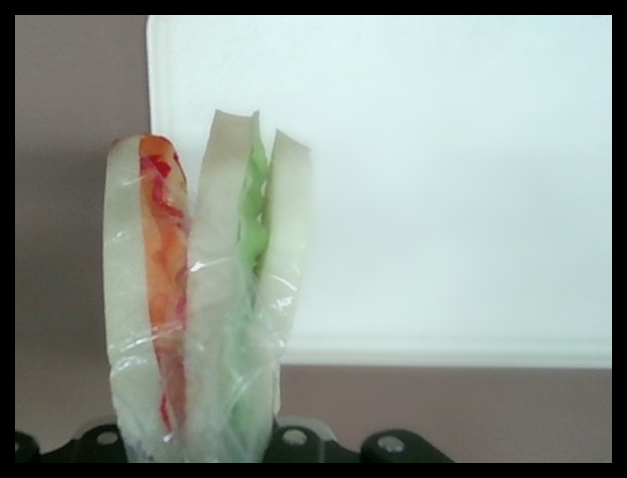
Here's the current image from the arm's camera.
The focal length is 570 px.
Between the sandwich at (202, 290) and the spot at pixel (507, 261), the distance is 33.5 cm.
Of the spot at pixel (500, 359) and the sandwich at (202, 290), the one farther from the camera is the spot at pixel (500, 359).
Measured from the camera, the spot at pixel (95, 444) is 11.2 cm away.
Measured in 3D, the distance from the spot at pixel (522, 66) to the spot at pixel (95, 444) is 35.7 cm.
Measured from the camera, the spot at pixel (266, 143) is 38.3 cm away.
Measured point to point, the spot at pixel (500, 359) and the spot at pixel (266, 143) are 24.2 cm apart.
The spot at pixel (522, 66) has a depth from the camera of 37.9 cm.
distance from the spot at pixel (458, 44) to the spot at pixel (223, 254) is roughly 29.0 cm
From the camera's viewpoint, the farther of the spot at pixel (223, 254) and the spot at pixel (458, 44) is the spot at pixel (458, 44).
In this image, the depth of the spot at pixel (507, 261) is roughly 42.4 cm.
